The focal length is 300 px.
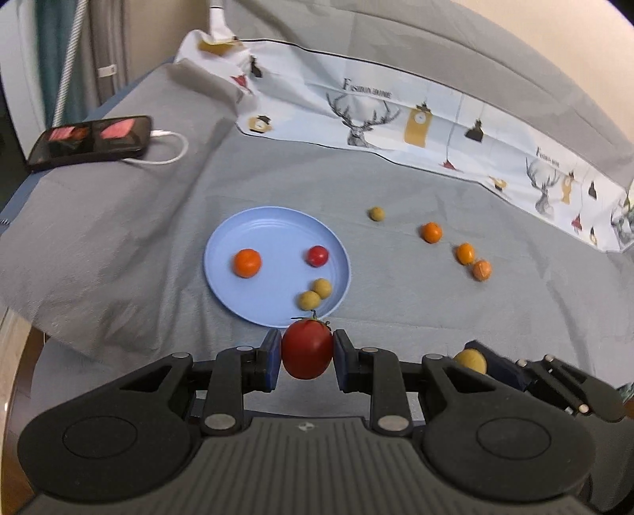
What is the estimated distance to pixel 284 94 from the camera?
614mm

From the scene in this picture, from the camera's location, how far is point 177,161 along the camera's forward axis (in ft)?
1.09

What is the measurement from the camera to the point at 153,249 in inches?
12.80

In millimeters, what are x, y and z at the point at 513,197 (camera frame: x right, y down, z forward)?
(554, -183, 648)

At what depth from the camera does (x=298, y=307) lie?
1.226 feet

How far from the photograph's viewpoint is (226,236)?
40.2 cm

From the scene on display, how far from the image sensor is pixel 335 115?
66.3cm

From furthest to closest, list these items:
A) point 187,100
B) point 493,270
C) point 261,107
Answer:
point 261,107 > point 493,270 > point 187,100

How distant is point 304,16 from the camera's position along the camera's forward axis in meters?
0.48

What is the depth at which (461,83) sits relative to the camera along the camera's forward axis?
0.57 m

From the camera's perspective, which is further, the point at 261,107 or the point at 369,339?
the point at 261,107

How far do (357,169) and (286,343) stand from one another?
0.51 metres

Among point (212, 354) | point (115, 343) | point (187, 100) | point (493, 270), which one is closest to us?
point (115, 343)

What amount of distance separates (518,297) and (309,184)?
0.47 meters

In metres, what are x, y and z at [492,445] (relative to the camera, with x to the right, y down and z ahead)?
(0.040, 0.039, 0.046)

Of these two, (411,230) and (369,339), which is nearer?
(369,339)

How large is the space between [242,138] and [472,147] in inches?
23.50

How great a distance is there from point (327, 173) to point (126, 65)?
824mm

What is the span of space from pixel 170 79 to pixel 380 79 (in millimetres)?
475

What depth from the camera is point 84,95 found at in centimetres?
54.0

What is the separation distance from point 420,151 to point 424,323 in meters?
0.47

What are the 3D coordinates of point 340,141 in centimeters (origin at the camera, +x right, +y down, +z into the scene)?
(7.3, -28.5, 63.9)

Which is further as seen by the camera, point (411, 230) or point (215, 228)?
point (411, 230)
